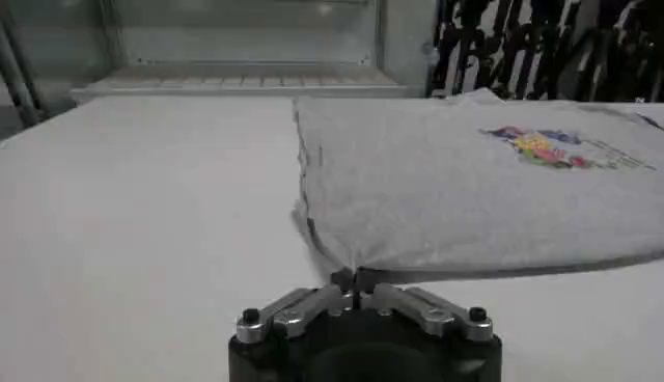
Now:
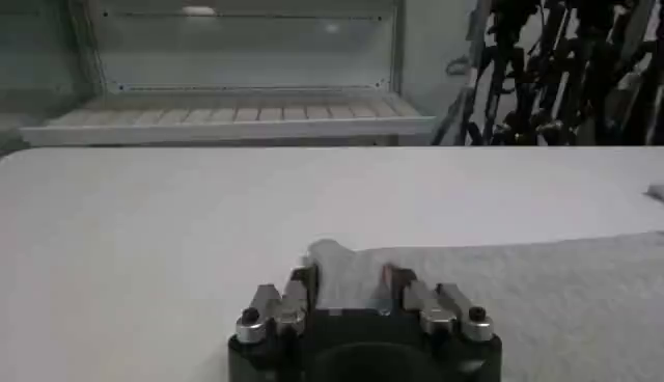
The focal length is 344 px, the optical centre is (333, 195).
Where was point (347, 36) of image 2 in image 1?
[335, 18]
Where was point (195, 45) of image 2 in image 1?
[204, 23]
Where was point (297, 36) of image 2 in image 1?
[292, 17]
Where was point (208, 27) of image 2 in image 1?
[215, 8]
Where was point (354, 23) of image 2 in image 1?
[342, 6]
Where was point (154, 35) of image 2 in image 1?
[168, 14]
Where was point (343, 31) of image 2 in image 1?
[333, 13]
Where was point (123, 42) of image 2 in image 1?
[142, 19]
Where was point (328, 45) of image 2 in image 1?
[319, 25]
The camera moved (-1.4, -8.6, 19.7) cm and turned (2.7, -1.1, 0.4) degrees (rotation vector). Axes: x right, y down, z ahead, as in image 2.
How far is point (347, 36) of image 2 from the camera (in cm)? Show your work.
In image 1: (335, 18)
Lens distortion: small
Without the rotation = (335, 18) rotated by (-2.7, 1.1, -0.4) degrees = (340, 38)
Disparity in x = 340 - 347 = -7 px, too small to triangulate
Estimated depth: about 108.1 cm
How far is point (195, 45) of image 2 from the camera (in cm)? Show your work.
In image 1: (204, 23)
Lens distortion: small
Without the rotation = (204, 23) rotated by (-2.7, 1.1, -0.4) degrees = (213, 45)
Disparity in x = 213 - 195 = 18 px
Pixels from centre = 213 - 333 = -120 px
Depth = (focal length * move right - pixels from centre * move ahead) / disparity = (344 * (-1.4) - (-120) * 19.7) / 18 = (-481.6 - (-2364)) / 18 = 1882.4 / 18 = 104.6 cm
